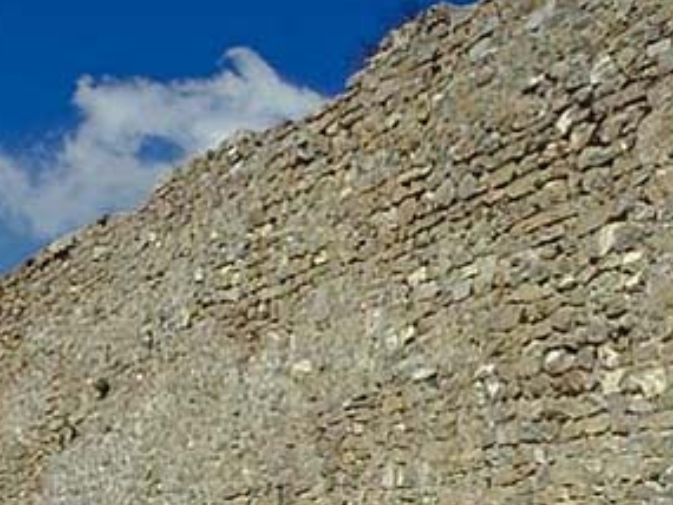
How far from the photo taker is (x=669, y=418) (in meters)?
8.85

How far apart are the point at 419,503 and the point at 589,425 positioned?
6.13ft

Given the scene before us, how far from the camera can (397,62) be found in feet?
40.9

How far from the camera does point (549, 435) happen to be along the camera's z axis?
9.84 meters

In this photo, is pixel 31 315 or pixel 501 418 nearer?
pixel 501 418

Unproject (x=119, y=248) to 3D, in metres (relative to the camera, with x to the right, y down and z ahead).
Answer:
(-2.21, -0.02, 17.14)

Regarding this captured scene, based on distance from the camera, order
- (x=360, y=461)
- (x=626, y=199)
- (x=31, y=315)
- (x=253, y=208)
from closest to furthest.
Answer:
1. (x=626, y=199)
2. (x=360, y=461)
3. (x=253, y=208)
4. (x=31, y=315)

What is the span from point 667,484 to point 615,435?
60 cm

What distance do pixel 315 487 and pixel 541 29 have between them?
3.89 meters

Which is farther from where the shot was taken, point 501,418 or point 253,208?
point 253,208

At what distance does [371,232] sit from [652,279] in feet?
11.2

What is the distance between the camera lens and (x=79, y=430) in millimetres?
17314

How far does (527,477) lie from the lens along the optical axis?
9.94 m

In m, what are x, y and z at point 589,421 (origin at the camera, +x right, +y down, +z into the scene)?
(1.49, 1.00, 9.51)

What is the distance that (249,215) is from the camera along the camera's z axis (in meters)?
14.2

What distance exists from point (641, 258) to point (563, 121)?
1317 mm

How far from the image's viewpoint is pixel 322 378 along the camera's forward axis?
490 inches

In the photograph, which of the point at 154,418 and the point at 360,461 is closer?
the point at 360,461

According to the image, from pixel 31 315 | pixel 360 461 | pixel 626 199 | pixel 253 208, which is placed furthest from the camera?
pixel 31 315

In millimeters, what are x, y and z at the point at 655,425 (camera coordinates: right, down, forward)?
(1784, 971, 8954)

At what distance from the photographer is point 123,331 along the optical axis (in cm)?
1649

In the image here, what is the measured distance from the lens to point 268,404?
13.2 m

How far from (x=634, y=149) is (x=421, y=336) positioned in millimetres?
2444
